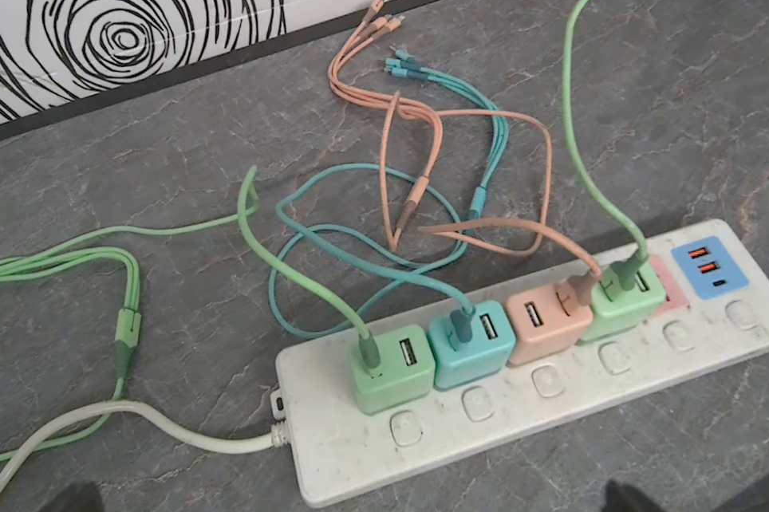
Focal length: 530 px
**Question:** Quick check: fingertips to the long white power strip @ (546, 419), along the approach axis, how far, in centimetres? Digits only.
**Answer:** 14.7

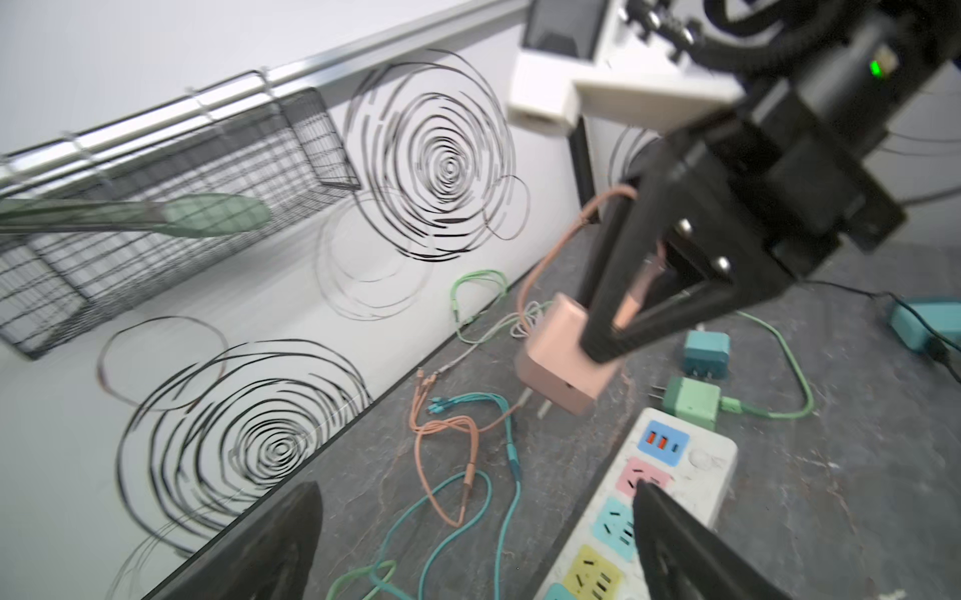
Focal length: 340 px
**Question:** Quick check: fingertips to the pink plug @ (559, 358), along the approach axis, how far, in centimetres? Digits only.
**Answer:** 7.5

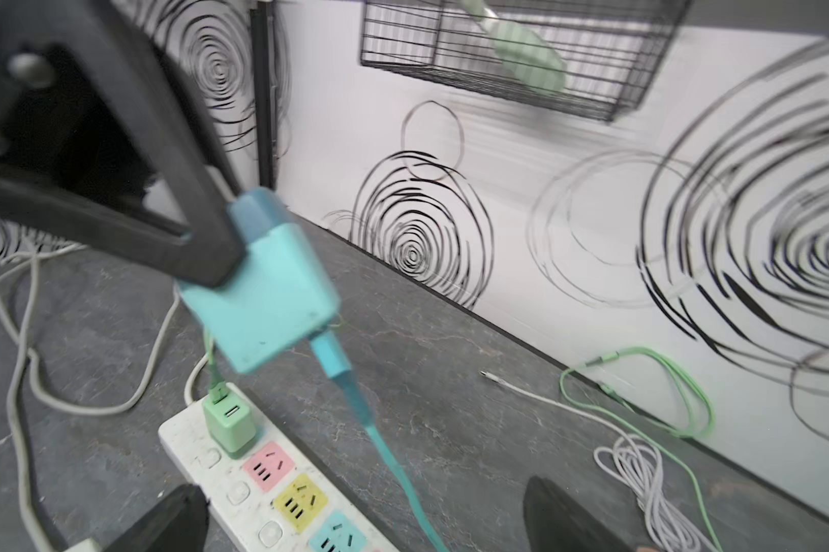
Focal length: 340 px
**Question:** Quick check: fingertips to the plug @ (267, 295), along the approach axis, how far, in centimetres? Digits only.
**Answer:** 3.6

